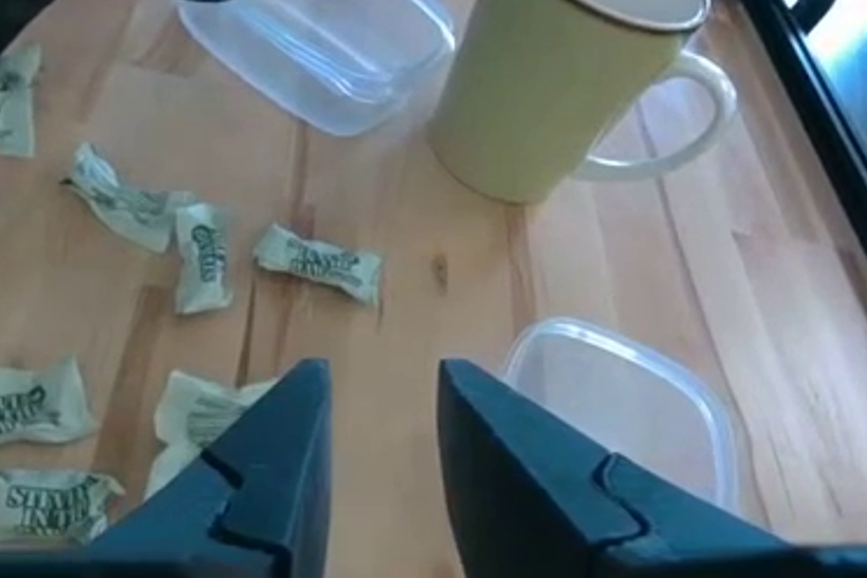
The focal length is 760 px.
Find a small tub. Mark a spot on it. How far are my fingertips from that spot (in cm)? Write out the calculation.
Where the fingertips would meet: pixel (402, 399), depth ≈ 10.9 cm
Small tub: pixel (614, 397), depth ≈ 28.0 cm
Forward = object depth − fingertip depth = 28.0 − 10.9 = 17.1 cm
Right of the fingertips ≈ 9.5 cm
Down from the fingertips ≈ 2.9 cm
Distance = √(forward² + right² + down²) = √(17.1² + 9.5² + 2.9²) = 19.8 cm
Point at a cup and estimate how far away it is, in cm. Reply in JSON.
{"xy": [579, 47], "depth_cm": 31.2}
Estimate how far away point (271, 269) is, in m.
0.316
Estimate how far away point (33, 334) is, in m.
0.276
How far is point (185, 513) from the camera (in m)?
0.064
